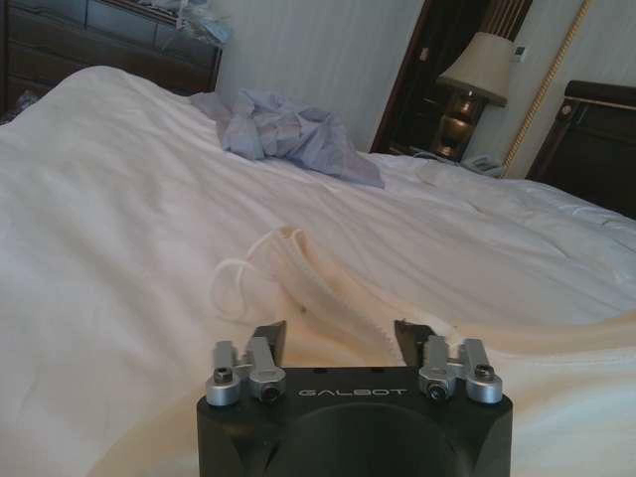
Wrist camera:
Quick check: how far is the point at (313, 164) from the small grey-blue garment at (289, 134), in mm? No need to be exact. Tell me briefly.
=> 89 millimetres or so.
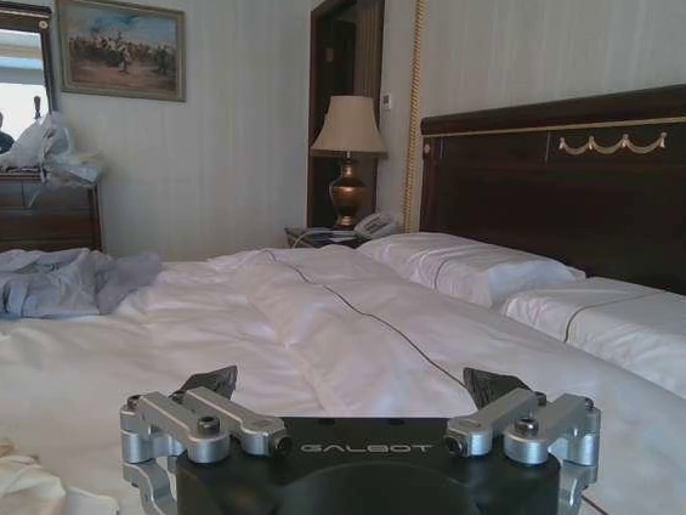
Quick check: how far is the point at (417, 66) from the point at (199, 11), in mm? No need to be exact. Tell me briefly.
=> 1866 millimetres or so.
